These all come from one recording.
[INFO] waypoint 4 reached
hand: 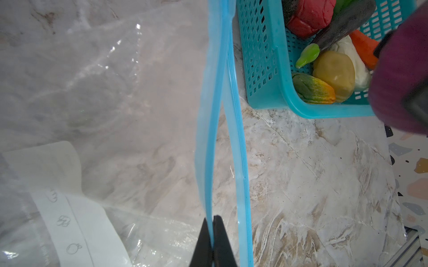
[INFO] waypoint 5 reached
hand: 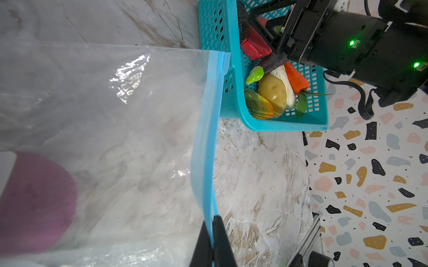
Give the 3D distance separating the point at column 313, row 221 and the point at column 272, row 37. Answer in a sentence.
They're about 0.62 m apart.
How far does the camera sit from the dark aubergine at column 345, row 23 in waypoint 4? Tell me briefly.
About 0.26 m from the camera.
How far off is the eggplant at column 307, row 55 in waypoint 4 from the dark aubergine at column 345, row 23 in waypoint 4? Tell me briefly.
Approximately 0.07 m.
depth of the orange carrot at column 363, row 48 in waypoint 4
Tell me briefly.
Roughly 0.30 m.
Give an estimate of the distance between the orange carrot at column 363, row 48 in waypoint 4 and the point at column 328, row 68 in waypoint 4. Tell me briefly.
0.11 m or so.
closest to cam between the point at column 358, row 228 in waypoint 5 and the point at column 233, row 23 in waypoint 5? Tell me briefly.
Going with the point at column 233, row 23 in waypoint 5.
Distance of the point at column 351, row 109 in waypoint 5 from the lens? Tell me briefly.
Roughly 0.49 m from the viewpoint.
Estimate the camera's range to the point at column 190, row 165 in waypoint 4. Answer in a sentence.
I'd say 0.21 m.
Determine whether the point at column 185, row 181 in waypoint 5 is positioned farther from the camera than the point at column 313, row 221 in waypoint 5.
No
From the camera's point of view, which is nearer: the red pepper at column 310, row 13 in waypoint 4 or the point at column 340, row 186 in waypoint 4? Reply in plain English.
The red pepper at column 310, row 13 in waypoint 4, by the look of it.
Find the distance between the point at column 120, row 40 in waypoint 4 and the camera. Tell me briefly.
Somewhere near 0.18 m.
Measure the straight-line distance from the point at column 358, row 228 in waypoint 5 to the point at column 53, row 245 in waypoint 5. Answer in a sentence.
My estimate is 0.79 m.
